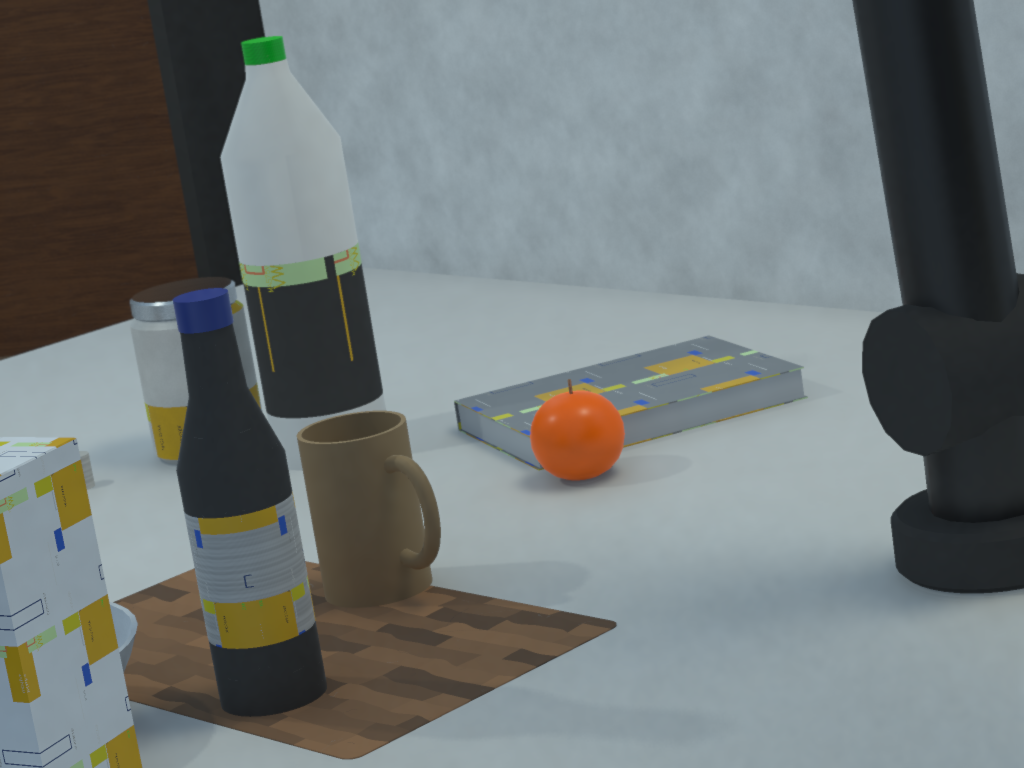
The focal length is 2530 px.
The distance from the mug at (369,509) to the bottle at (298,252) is 0.34 m.
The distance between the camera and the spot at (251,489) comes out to 1.35 m.
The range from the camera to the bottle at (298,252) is 1.81 m.
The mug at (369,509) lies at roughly 1.52 m from the camera.
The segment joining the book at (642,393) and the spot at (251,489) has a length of 0.53 m.
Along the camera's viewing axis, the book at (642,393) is 1.83 m out.
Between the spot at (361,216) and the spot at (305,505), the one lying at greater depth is the spot at (361,216).
